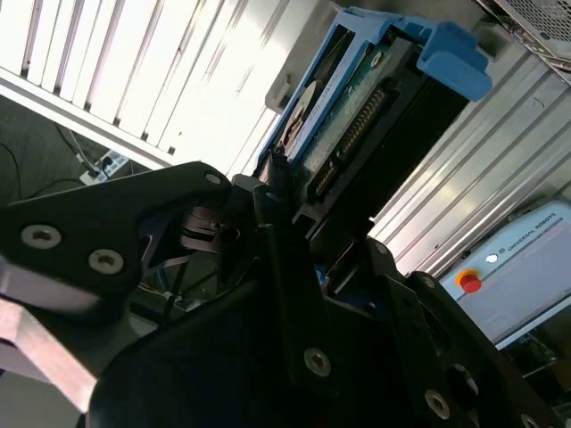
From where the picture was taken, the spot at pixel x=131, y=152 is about 50.0 centimetres away.
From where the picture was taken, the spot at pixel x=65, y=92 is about 45.5 centimetres away.
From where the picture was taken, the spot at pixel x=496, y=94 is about 45.1 centimetres away.
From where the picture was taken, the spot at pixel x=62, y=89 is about 45.4 centimetres away.
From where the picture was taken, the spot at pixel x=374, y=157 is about 11.1 centimetres away.
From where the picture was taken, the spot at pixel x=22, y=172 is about 145.2 centimetres away.
